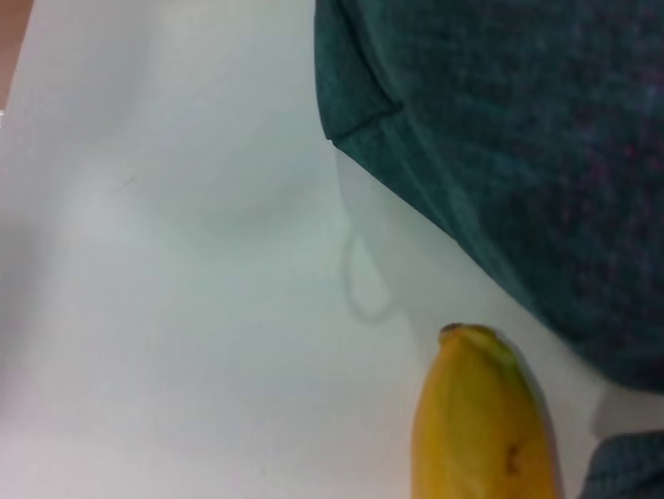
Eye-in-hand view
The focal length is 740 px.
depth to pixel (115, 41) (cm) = 24
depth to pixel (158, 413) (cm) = 22
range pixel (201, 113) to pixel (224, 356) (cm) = 8
